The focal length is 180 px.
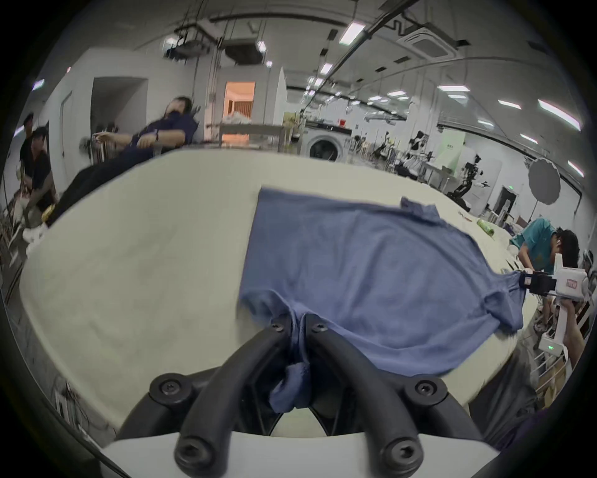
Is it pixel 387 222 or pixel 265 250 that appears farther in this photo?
pixel 387 222

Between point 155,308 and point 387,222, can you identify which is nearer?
point 155,308

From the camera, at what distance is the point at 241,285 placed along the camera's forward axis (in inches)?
8.67

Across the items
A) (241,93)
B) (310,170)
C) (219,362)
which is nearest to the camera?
(219,362)

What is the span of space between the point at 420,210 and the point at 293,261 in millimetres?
482

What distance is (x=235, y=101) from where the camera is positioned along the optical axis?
5.096 meters

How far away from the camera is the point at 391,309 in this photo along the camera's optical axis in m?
0.219

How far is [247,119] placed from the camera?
183.0 cm

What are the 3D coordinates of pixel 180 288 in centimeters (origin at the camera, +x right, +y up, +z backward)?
(-15.9, -6.7, -19.7)

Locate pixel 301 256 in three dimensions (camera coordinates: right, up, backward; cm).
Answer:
(0.4, -2.8, -28.1)

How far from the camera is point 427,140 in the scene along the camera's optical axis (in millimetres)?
5113

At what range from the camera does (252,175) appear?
578mm

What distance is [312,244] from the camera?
30.9cm

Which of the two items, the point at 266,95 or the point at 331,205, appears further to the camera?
the point at 266,95

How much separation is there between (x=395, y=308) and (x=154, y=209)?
1.735 feet

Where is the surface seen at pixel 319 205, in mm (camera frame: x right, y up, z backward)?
(49, 81, -416)

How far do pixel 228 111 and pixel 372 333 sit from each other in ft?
25.514

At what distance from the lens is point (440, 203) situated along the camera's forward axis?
784mm

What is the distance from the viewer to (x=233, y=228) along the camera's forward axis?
1.050ft

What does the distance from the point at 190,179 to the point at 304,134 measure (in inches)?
68.90

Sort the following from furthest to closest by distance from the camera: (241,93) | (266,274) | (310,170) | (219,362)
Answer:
(241,93), (310,170), (266,274), (219,362)

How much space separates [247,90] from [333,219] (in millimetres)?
7401

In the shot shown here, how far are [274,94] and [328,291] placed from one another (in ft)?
23.818
